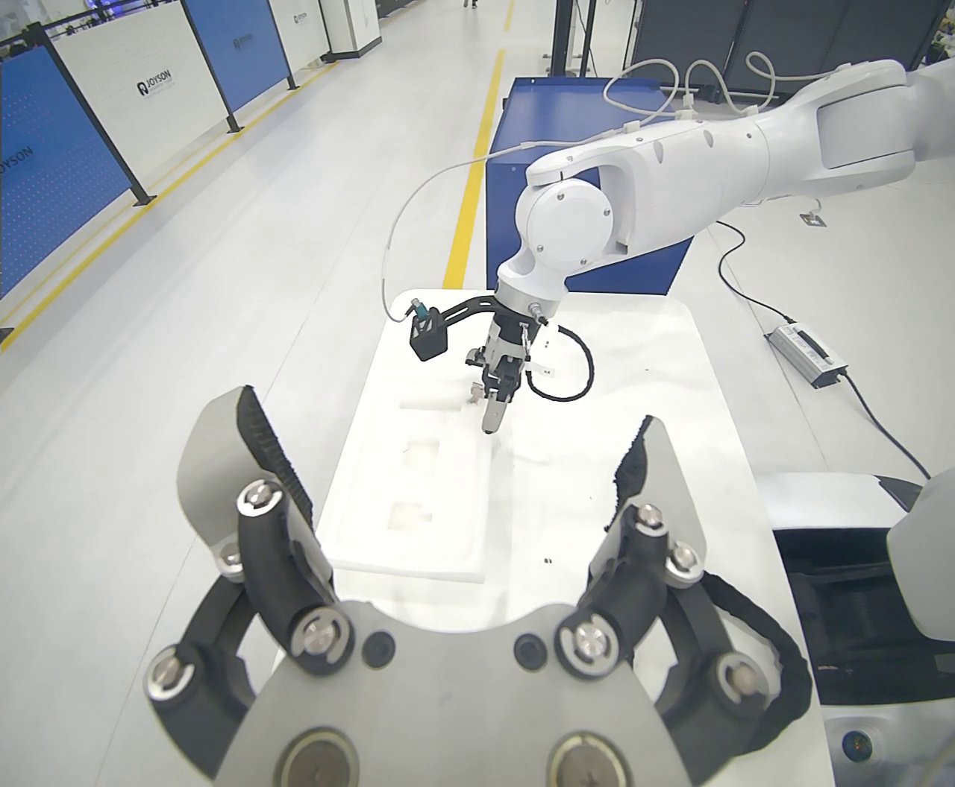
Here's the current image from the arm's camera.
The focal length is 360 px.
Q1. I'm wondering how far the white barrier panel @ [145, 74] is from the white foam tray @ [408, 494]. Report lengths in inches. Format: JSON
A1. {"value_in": 158.5}

